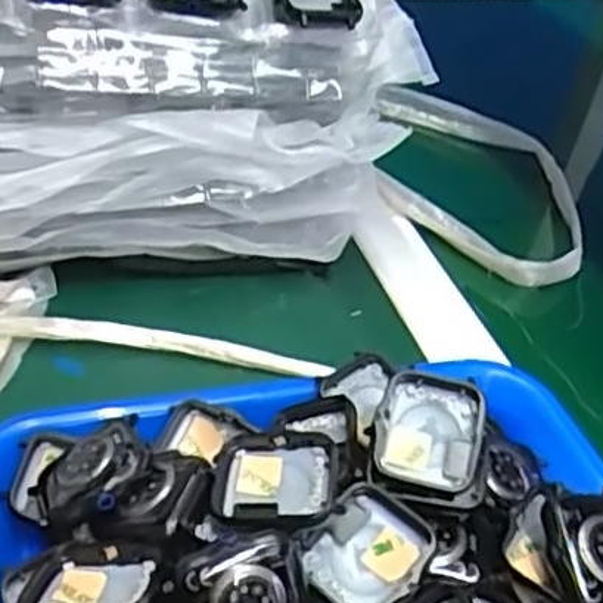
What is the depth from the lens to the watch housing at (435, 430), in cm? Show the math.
Edge pixels: (431, 375), (432, 501)
Actual span parallel to the image plane ~ 4.7 cm
Span in the image = sqrt((432 - 431)**2 + (501 - 375)**2) = 126 px
Focal length ~ 860 px
Depth = focal length * actual span / span in the image = 860 * 4.7 / 126 = 32.1 cm
